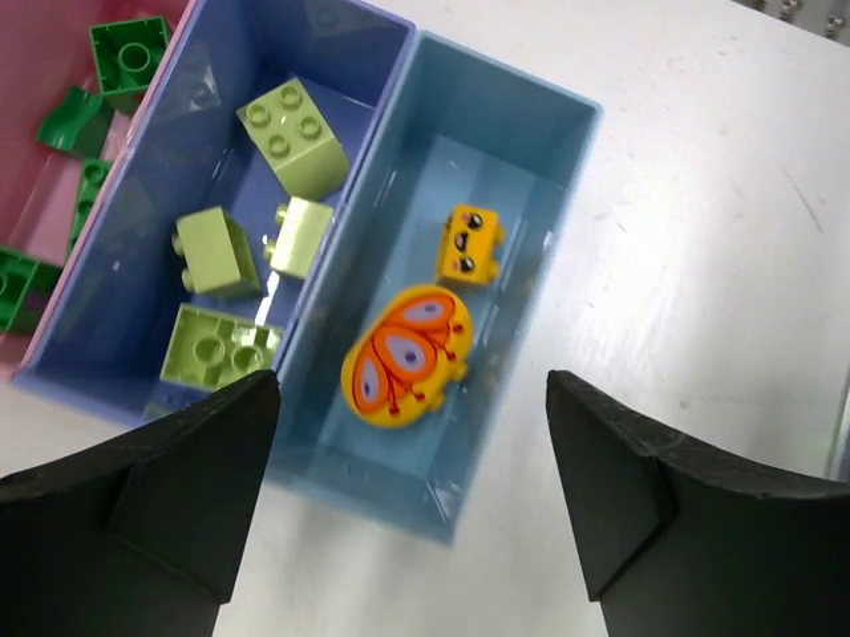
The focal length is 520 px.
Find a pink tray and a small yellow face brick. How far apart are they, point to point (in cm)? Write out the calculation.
Pink tray: pixel (33, 199), depth ~ 23.2 cm
Small yellow face brick: pixel (470, 243), depth ~ 21.9 cm
Gap across the image ~ 19.7 cm
Depth gap = 23.2 - 21.9 = 1.3 cm
Distance = sqrt(gap across the image**2 + depth gap**2) = sqrt(19.7**2 + 1.3**2) = 19.7 cm
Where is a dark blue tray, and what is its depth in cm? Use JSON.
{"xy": [332, 67], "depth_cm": 23.1}
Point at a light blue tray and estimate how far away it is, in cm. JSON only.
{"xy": [492, 145], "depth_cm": 24.5}
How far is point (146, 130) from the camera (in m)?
0.18
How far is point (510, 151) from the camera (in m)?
0.25
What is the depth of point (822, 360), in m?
0.27
